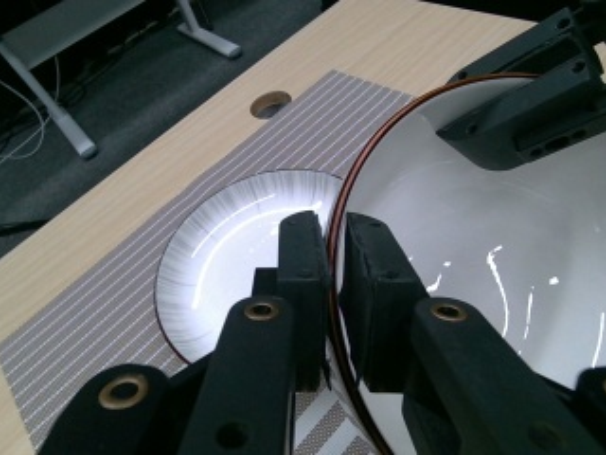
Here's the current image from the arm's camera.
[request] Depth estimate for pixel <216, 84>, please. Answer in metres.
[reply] 1.75
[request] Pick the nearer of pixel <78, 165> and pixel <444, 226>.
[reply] pixel <444, 226>
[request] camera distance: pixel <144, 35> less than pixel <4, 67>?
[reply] No
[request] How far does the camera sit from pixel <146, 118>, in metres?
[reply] 1.72
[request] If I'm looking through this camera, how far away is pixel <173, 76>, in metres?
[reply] 1.88
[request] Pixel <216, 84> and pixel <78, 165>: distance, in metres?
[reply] 0.66
